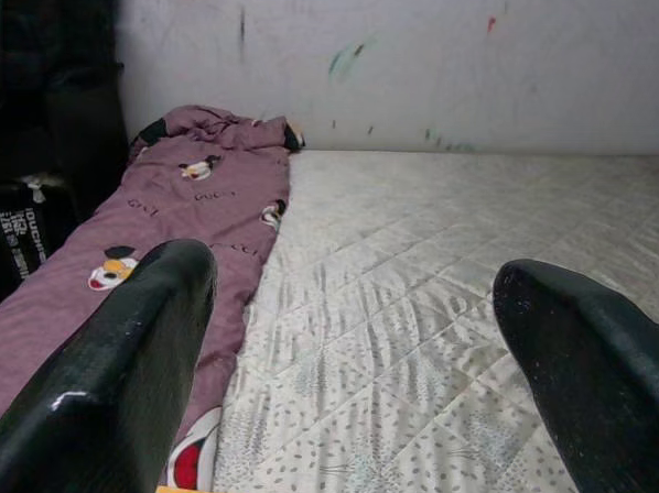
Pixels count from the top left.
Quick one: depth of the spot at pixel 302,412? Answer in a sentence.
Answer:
It's 56.3 centimeters away.
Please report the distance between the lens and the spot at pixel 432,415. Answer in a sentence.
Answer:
I'd estimate 55.9 centimeters.
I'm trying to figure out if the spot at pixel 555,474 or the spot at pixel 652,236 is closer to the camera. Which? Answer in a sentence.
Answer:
The closer one is the spot at pixel 555,474.
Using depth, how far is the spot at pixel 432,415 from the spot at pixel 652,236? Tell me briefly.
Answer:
Roughly 76.7 centimeters in a straight line.
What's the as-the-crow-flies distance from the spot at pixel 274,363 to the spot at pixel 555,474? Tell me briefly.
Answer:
About 36.6 centimeters.
